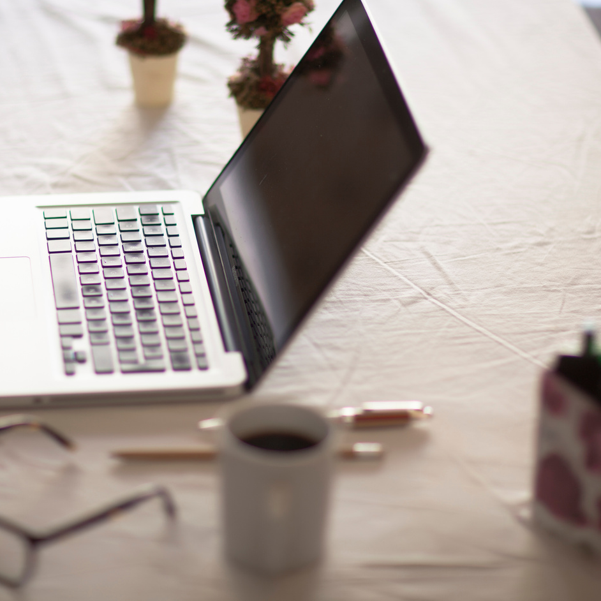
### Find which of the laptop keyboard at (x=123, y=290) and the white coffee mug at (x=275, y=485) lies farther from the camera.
The laptop keyboard.

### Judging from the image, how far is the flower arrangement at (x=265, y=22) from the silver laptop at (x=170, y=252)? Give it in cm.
Roughly 24.6 centimeters.

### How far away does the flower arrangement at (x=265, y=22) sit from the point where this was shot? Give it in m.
Roughly 1.376 meters.

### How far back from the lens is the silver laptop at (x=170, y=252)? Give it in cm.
Roughly 124.4 centimeters.

